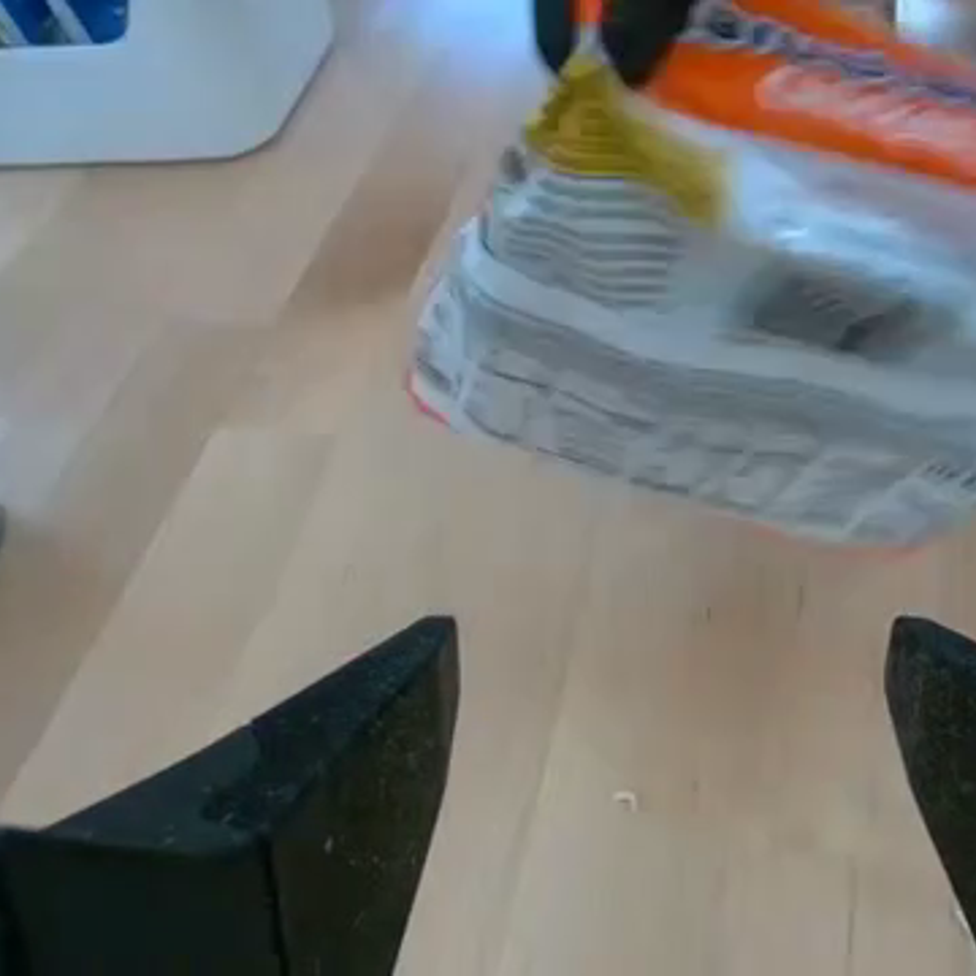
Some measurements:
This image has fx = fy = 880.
1. left or right for the packet at (830,283)
Format: JSON
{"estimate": "right"}
2. In the eye-in-hand camera, how far vertically is the packet at (830,283) from the gripper's approach line? [mm] A rough figure will do. Format: JSON Count down as positive.
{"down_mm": -41}
3. So how far away from us is the packet at (830,283) in this picture? [mm] A rough figure will do. Format: JSON
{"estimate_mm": 128}
